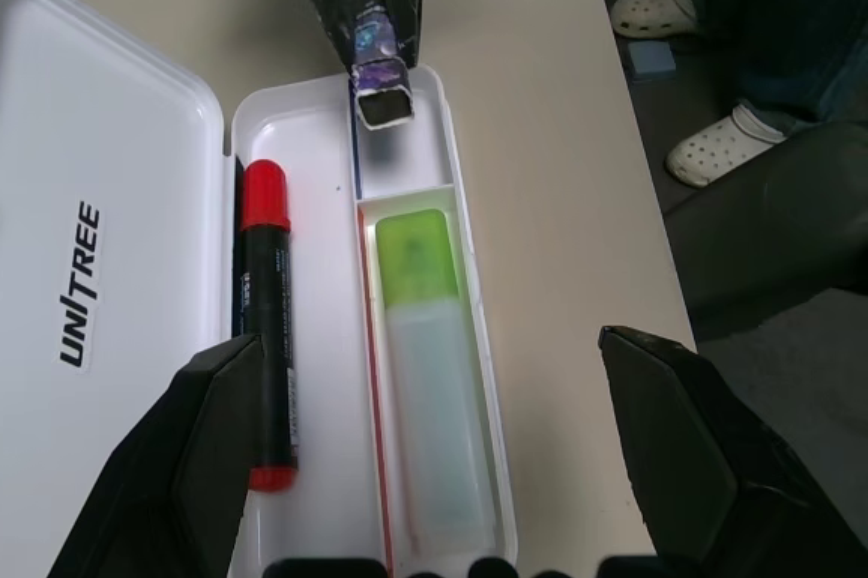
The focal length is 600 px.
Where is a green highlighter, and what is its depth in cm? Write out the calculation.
Pixel: (439, 401)
Endpoints: (417, 211), (455, 553)
Size in the image = √((455 − 417)² + (553 − 211)²) = 344 px
Actual size ≈ 11.9 cm
Depth = focal length × actual size / size in the image = 600 × 11.9 / 344 = 20.8 cm
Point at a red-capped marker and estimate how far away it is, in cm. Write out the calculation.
Pixel: (265, 225)
Endpoints: (242, 327), (290, 325)
Size in the image = √((290 − 242)² + (327 − 325)²) = 48 px
Actual size ≈ 1.6 cm
Depth = focal length × actual size / size in the image = 600 × 1.6 / 48 = 20.0 cm
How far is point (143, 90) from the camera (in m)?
0.213
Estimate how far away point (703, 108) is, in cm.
101.0
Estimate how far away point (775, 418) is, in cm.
84.4
